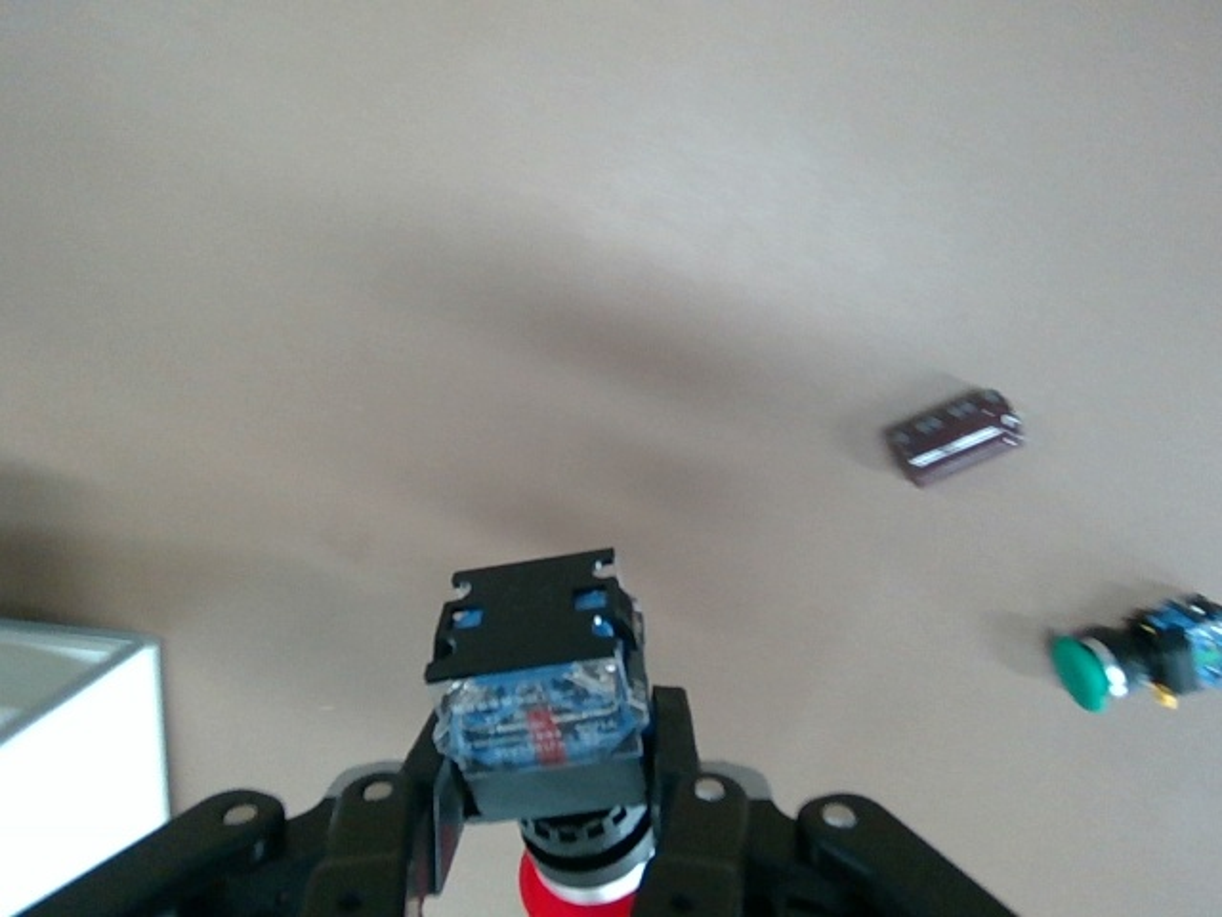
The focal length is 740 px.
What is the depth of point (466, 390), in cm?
37.8
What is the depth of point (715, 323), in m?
0.357
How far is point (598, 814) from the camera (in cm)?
14.0
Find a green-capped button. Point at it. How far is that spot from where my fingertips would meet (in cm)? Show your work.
Where the fingertips would meet: pixel (567, 730), depth: about 16.4 cm
Green-capped button: pixel (1137, 652), depth: about 36.3 cm
Forward = object depth - fingertip depth = 36.3 - 16.4 = 19.9 cm
Right of the fingertips: about 26.9 cm
Down from the fingertips: about 3.5 cm
Straight-line distance = sqrt(forward^2 + right^2 + down^2) = sqrt(19.9^2 + 26.9^2 + 3.5^2) = 33.6 cm
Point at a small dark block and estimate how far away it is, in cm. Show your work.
Location: (955, 434)
Edges: (894, 460), (1013, 409)
Apparent size = sqrt((1013 - 894)^2 + (460 - 409)^2) = 129 px
Real size: about 5.7 cm
Distance = focal length * real size / apparent size = 740 * 5.7 / 129 = 32.7 cm
